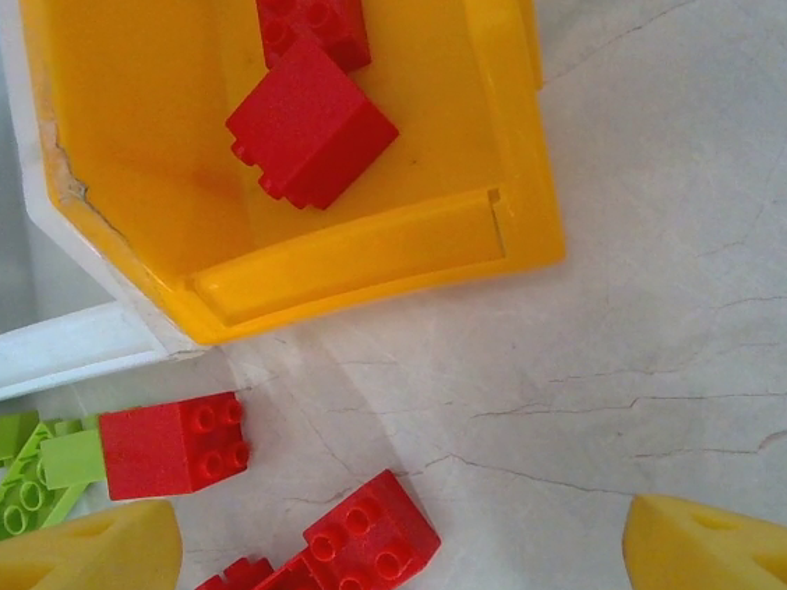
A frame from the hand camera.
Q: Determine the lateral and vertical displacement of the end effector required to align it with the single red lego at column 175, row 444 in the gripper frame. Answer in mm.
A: left: 76 mm / down: 48 mm
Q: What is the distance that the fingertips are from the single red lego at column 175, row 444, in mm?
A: 121 mm
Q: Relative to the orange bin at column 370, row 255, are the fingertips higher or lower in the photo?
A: lower
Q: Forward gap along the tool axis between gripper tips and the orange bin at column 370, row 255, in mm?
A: 76 mm
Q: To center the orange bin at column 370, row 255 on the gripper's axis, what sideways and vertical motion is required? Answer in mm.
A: left: 8 mm / up: 21 mm
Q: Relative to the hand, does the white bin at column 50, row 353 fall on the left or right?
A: left
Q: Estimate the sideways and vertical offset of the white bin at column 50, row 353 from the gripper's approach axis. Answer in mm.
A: left: 125 mm / down: 25 mm
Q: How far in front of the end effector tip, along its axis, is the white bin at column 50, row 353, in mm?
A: 102 mm
